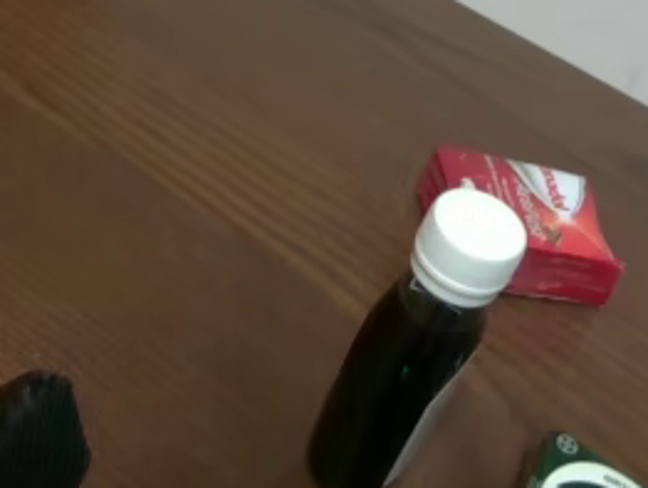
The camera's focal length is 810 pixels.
**Question:** Trimming the picture strip by strip from its top, does the white cap at (468, 251) survive longer than the dark bottle at (419, 338)?
**Answer:** no

**Question:** Which of the white cap at (468, 251) or the dark bottle at (419, 338) has the larger y coordinate if y increases downward in the image?
**Answer:** the dark bottle

